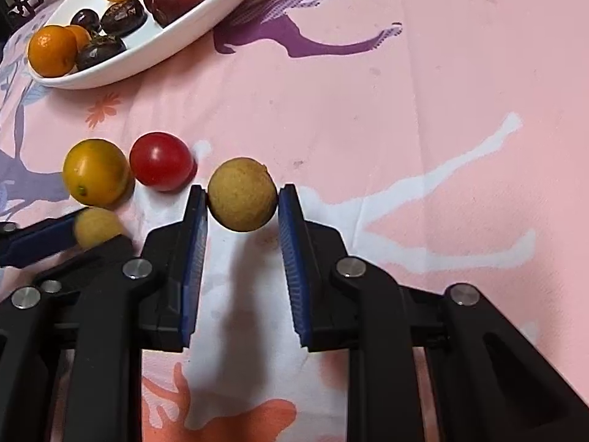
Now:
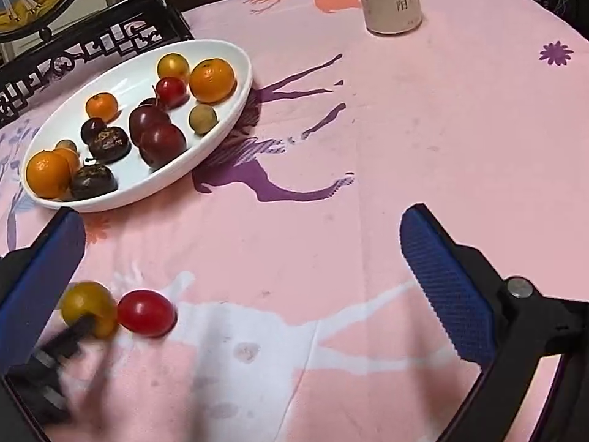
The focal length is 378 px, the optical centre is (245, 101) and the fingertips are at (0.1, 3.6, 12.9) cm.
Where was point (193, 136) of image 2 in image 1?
out of view
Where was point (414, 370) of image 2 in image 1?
[485, 269]
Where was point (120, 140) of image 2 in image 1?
[134, 9]
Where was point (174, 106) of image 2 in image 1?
out of view
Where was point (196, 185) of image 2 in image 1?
[218, 46]
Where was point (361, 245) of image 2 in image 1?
[414, 103]
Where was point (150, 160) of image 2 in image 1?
[164, 21]
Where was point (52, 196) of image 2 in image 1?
[57, 74]
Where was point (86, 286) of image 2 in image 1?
[89, 146]
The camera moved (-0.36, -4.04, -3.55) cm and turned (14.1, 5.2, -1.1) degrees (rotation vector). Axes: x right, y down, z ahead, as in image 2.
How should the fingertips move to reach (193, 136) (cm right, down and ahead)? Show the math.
Same point in image 1: out of view, so can't triangulate
Depth by eye ≈ 33.1 cm
Right of the camera = (x - centre x) × depth / focal length = (193 - 245) × 33.1 / 378 = -4.6 cm
Down from the camera = (y - centre y) × depth / focal length = (136 - 101) × 33.1 / 378 = 3.1 cm
From the fingertips = (right, down, depth) - fingertips = (-4.6, 3.1, 33.1) - (0.1, 3.6, 12.9) = (-4.7, -0.5, 20.2) cm
Between the fingers? no
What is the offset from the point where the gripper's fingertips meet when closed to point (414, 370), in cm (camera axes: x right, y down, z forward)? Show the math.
Same point in image 1: (485, 269)
Lens distortion: significant, but it mostly cancels in the depth
Corrected for the turn = (485, 269) rotated by (-14.1, -5.2, 1.1) degrees = (467, 388)
Disparity in x = 467 - 414 = 53 px
Pixels from centre = 467 - 245 = 222 px
Depth = (focal length × move right - pixels from centre × move ahead) / disparity = (378 × (-0.36) - 222 × (-3.55)) / 53 = (-136.08 - (-788.1)) / 53 = 652.02 / 53 = 12.3 cm
Right of the camera ≈ 7.5 cm
Down from the camera ≈ 11.9 cm
From the fingertips = (right, down, depth) - fingertips = (7.5, 11.9, 12.3) - (0.1, 3.6, 12.9) = (7.4, 8.3, -0.6) cm
Between the fingers? no
